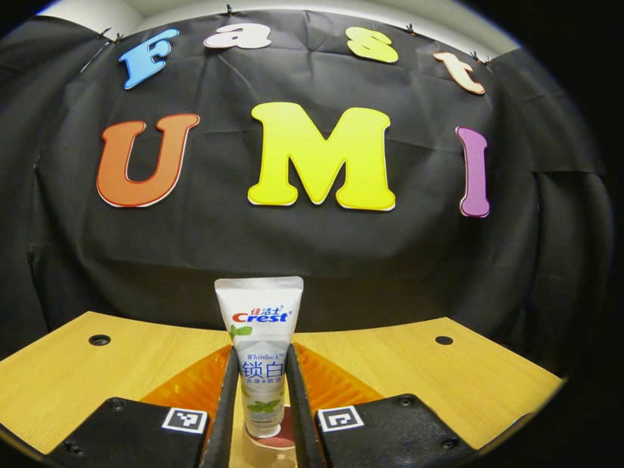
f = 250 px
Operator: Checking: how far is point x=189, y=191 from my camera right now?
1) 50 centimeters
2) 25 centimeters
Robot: 1
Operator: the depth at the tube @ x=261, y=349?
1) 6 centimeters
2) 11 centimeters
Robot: 2
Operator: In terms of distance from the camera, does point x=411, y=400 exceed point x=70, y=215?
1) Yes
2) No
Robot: 2
